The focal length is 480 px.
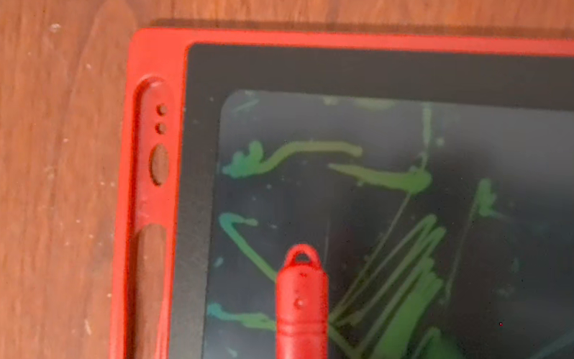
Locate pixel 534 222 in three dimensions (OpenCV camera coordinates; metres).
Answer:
(0.048, 0.008, 0.090)

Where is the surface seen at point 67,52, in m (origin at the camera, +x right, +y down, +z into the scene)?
(-0.051, -0.026, 0.124)

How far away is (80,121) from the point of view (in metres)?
0.122

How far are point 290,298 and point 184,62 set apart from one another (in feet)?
0.187

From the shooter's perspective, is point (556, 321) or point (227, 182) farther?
point (227, 182)

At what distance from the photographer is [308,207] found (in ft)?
0.339

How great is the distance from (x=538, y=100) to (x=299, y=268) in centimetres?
5.4

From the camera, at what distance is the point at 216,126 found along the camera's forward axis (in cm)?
11.0

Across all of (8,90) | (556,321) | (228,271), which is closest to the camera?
(556,321)

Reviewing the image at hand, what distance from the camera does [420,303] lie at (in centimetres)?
9.5

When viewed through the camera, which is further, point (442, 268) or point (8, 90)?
point (8, 90)

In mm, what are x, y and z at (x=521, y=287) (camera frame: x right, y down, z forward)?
(46, 20, 89)

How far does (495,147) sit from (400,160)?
0.73 inches

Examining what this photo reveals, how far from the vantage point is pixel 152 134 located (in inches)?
4.59

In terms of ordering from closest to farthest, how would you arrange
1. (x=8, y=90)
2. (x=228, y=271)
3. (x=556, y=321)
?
1. (x=556, y=321)
2. (x=228, y=271)
3. (x=8, y=90)

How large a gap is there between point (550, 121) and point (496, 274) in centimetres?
2.9

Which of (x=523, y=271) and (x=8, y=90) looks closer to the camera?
(x=523, y=271)

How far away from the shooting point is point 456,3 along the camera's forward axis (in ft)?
0.319

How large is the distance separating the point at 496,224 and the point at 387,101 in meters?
0.032

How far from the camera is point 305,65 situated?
0.105 meters

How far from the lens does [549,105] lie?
9.0 cm

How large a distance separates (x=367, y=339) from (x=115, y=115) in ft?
0.246

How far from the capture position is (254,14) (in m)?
0.110
